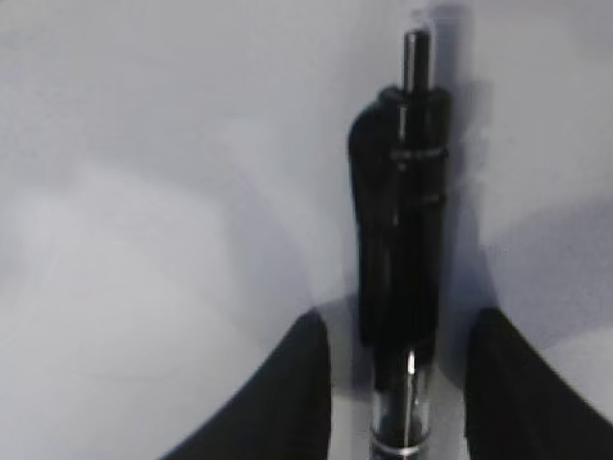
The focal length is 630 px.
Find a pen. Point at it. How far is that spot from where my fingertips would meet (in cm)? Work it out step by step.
Where the fingertips would meet: at (393, 331), depth ≈ 12.1 cm
Pen: at (404, 236), depth ≈ 9.9 cm
Forward = object depth - fingertip depth = 9.9 - 12.1 = -2.2 cm
Right of the fingertips ≈ 0.2 cm
Down from the fingertips ≈ -2.0 cm
Distance = √(forward² + right² + down²) = √((-2.2)² + 0.2² + (-2.0)²) = 3.0 cm
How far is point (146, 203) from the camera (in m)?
0.11
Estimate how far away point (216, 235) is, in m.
0.11
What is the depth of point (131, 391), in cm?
12.9
